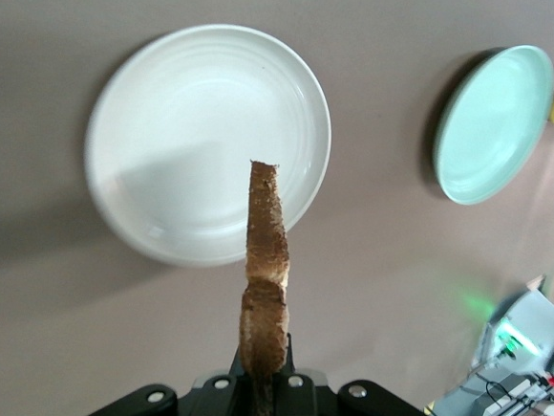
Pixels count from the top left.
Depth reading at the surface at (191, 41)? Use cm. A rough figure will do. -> 26
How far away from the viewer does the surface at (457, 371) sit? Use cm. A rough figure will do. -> 84
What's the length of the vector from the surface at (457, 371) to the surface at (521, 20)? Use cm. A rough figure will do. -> 75
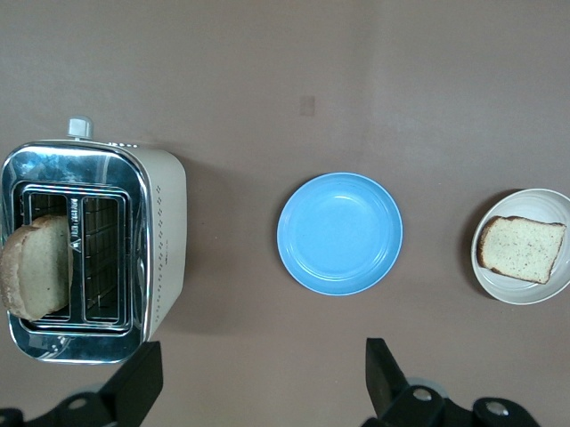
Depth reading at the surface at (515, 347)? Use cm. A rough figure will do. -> 62
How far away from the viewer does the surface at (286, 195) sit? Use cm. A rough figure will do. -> 55
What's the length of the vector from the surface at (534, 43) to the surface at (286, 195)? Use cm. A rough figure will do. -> 45
